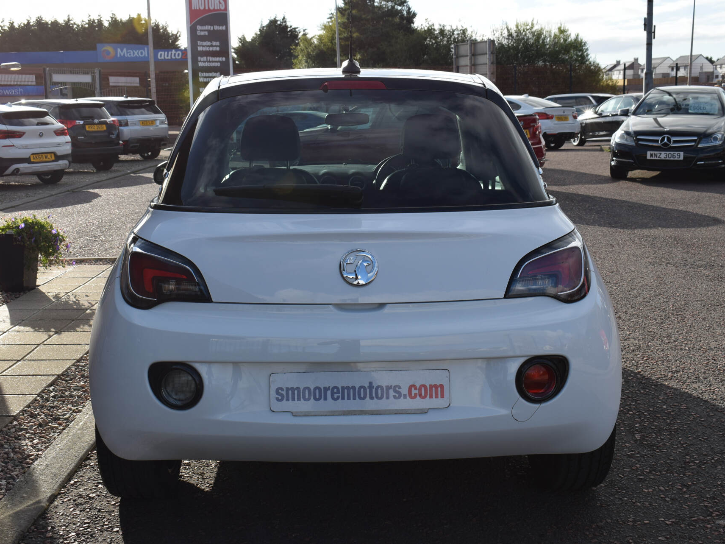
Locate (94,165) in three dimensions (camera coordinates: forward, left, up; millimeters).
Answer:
(20270, 6468, 2559)

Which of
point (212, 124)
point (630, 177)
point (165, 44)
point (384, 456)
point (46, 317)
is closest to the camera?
point (384, 456)

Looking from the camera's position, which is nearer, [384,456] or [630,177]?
[384,456]

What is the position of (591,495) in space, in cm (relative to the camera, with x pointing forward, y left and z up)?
(311, -85, -83)

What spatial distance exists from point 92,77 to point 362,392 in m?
39.6

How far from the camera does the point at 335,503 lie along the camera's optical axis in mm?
3090

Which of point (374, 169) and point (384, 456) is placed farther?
point (374, 169)

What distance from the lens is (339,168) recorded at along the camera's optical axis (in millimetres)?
3613

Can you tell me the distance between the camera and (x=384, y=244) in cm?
256

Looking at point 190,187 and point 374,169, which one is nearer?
point 190,187

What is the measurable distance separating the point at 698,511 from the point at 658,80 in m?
82.1

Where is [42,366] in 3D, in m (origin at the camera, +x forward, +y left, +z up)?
(4.76, 1.82, -0.53)

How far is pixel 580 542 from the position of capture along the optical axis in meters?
2.76

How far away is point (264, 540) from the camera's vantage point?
2.81m

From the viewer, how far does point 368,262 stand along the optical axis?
2551mm

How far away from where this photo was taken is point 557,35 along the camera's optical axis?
6187cm

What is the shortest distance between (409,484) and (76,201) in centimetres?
1185

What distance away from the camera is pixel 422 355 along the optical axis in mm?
2477

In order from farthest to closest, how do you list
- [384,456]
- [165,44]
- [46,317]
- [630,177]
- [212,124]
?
[165,44] > [630,177] > [46,317] > [212,124] > [384,456]

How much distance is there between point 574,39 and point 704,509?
63.4m

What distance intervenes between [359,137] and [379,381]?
4.79 feet

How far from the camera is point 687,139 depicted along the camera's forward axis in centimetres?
1402

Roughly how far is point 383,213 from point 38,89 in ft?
155
